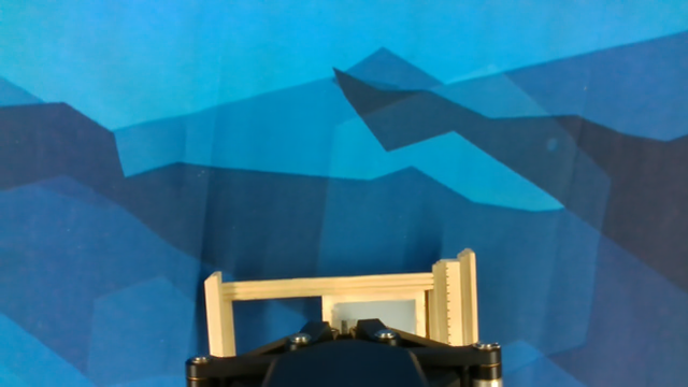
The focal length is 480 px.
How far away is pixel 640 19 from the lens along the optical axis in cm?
27.6

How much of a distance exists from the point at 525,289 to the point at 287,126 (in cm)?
17.1

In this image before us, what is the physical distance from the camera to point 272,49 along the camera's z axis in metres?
0.263

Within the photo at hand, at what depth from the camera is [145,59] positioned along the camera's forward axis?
25.8 centimetres

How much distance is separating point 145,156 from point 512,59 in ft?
0.689

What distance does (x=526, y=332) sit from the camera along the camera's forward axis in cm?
29.7

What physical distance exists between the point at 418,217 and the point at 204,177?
123 mm

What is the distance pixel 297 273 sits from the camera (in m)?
0.281

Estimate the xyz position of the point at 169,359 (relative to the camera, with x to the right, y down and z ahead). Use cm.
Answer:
(-10.3, 9.2, 28.1)

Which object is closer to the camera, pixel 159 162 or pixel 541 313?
pixel 159 162

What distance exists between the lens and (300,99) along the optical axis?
0.878ft

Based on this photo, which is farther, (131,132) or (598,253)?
(598,253)

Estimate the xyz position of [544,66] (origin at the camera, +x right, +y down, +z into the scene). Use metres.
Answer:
(0.111, -0.076, 0.276)

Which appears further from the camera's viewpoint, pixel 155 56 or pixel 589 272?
pixel 589 272

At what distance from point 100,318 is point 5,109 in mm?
124

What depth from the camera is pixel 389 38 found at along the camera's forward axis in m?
0.267

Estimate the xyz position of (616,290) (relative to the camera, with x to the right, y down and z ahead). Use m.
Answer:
(0.164, 0.055, 0.298)

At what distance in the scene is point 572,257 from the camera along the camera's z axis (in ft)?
0.960

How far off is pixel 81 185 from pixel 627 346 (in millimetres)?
336

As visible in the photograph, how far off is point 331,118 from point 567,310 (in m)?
0.183

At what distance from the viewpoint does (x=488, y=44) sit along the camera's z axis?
272 millimetres
